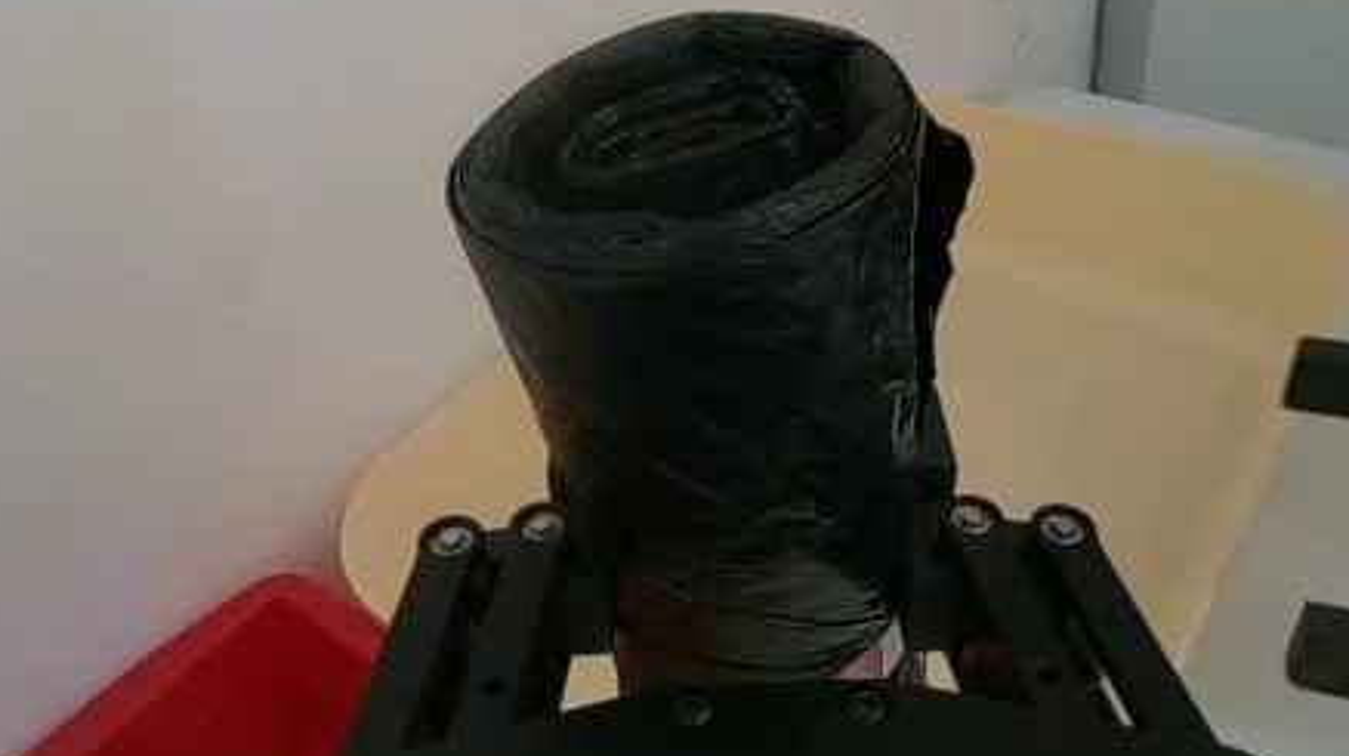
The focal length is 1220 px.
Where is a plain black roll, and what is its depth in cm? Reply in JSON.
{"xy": [726, 482], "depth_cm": 14.2}
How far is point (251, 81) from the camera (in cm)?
34.1
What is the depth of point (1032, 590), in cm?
15.0
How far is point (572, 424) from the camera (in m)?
0.142
